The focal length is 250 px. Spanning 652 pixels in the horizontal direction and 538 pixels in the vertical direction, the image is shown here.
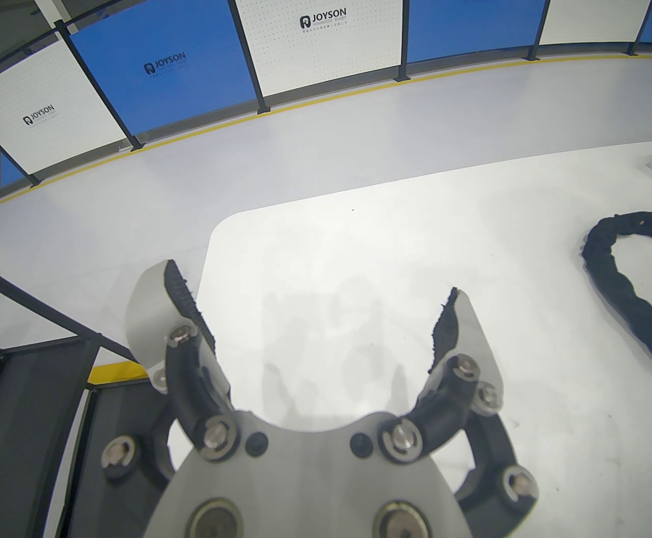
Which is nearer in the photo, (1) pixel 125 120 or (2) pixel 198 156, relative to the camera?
(2) pixel 198 156

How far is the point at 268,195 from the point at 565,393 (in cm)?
170.4

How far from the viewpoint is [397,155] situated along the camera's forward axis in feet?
5.508

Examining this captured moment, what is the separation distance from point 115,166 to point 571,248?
3.541m

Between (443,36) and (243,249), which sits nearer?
(243,249)

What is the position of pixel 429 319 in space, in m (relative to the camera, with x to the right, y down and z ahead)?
(0.122, 0.047, 0.249)

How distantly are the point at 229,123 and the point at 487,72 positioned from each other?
2.759m

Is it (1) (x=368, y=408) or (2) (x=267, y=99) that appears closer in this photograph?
(1) (x=368, y=408)

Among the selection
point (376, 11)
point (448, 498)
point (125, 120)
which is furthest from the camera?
point (125, 120)

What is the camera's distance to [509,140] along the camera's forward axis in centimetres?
157.7

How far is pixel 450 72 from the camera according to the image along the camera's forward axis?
7.901ft

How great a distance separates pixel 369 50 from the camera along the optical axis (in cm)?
220.6

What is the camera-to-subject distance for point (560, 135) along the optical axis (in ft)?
4.977

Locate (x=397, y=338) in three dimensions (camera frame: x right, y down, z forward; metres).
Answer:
(0.086, 0.065, 0.242)

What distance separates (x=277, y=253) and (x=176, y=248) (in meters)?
1.437

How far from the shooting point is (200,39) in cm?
206.5

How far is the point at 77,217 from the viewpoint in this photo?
79.35 inches

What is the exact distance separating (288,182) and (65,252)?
1753 millimetres

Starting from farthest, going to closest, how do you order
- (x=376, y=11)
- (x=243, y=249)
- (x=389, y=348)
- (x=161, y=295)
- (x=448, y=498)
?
(x=376, y=11) > (x=243, y=249) > (x=389, y=348) > (x=161, y=295) > (x=448, y=498)

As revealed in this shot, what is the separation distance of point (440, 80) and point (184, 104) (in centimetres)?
265.9

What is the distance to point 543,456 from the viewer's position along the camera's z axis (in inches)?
6.50

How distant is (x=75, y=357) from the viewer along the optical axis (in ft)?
1.732

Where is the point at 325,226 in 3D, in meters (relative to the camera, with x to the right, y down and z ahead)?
(0.020, -0.069, 0.362)
